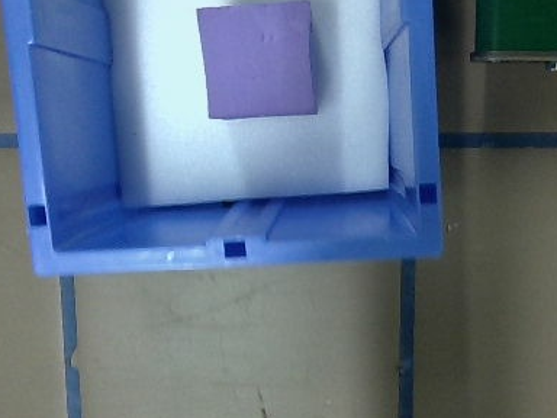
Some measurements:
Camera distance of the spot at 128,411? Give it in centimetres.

About 42.1 cm from the camera.

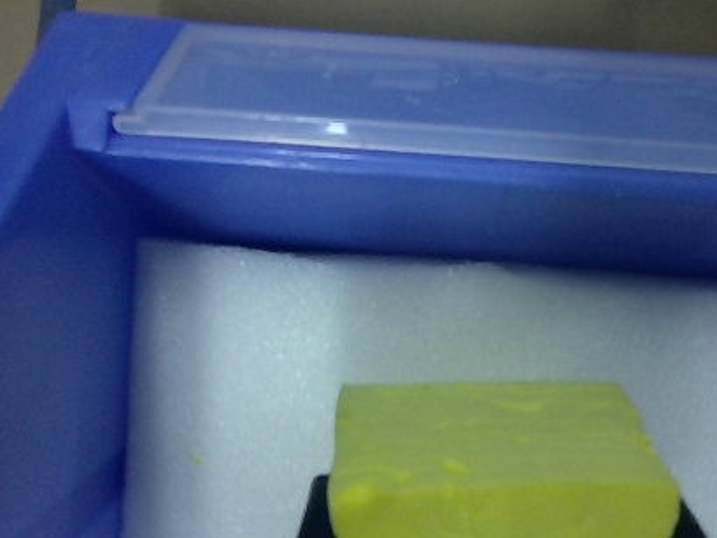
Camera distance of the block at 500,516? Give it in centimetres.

About 13.2 cm from the camera.

